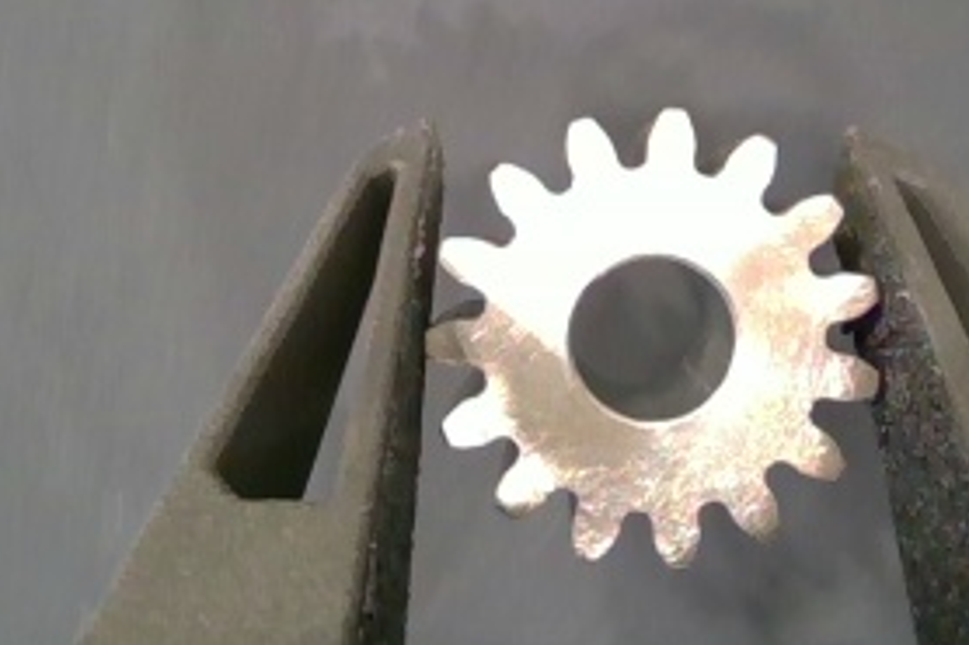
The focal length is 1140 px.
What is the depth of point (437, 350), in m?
0.11
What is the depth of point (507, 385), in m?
0.11
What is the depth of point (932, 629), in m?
0.09
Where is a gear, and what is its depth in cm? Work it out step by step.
Location: (636, 214)
Edges: (653, 123), (653, 535)
Span in pixels = 535 − 123 = 412 px
Real span ≈ 3.9 cm
Depth = focal length × real span / span in pixels = 1140 × 3.9 / 412 = 10.8 cm
